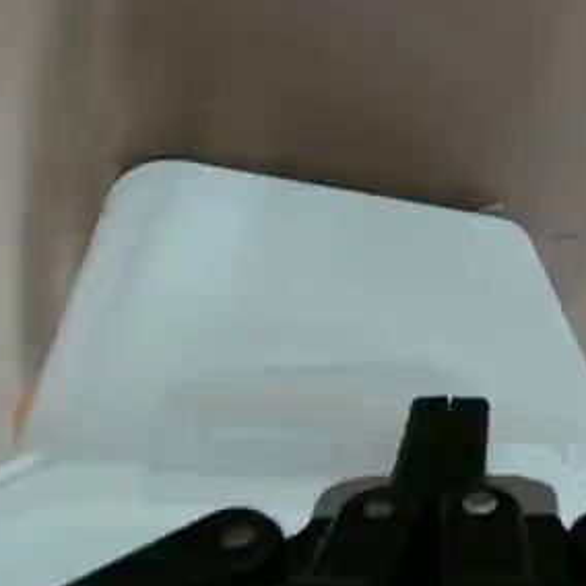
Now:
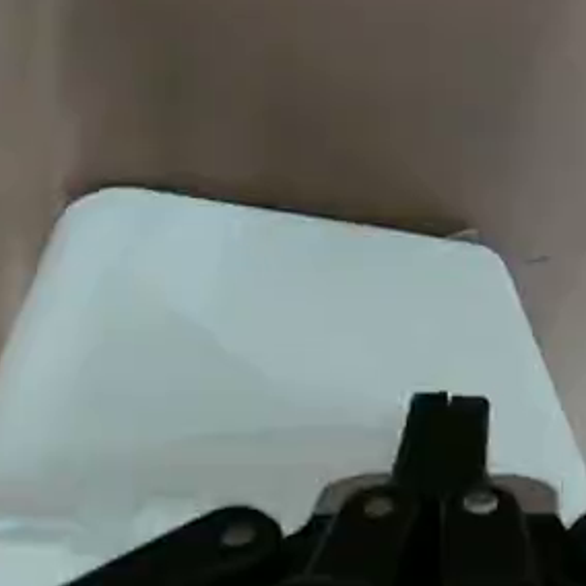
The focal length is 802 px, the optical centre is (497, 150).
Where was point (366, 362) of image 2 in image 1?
[402, 320]
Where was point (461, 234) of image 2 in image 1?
[489, 208]
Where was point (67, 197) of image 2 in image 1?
[117, 167]
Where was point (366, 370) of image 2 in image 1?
[402, 327]
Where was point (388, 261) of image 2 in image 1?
[420, 231]
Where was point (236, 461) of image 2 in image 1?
[286, 402]
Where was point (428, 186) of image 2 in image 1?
[457, 162]
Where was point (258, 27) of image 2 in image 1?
[301, 6]
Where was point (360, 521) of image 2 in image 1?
on the gripper
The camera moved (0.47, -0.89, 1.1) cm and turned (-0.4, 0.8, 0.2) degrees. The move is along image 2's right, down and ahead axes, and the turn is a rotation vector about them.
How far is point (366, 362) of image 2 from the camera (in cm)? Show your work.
Match in image 1: (402, 320)
Lens distortion: small
Corrected for the turn = (402, 320) rotated by (0.4, -0.8, -0.2) degrees = (391, 315)
Parallax in y = 315 - 362 = -47 px
Pixels from centre = 315 - 150 = 165 px
Depth = (focal length * move down - pixels from centre * move ahead) / parallax = (802 * (-0.89) - 165 * 1.1) / (-47) = (-713.78 - 181.5) / (-47) = -895.28 / (-47) = 19.0 cm
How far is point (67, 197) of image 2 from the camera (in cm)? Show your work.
Match in image 1: (117, 167)
Lens distortion: small
Corrected for the turn = (117, 167) rotated by (0.4, -0.8, -0.2) degrees = (103, 163)
Parallax in x = 103 - 67 = 36 px
Pixels from centre = 103 - 497 = -394 px
Depth = (focal length * move right - pixels from centre * move ahead) / parallax = (802 * 0.47 - (-394) * 1.1) / 36 = (376.94 - (-433.4)) / 36 = 810.34 / 36 = 22.5 cm
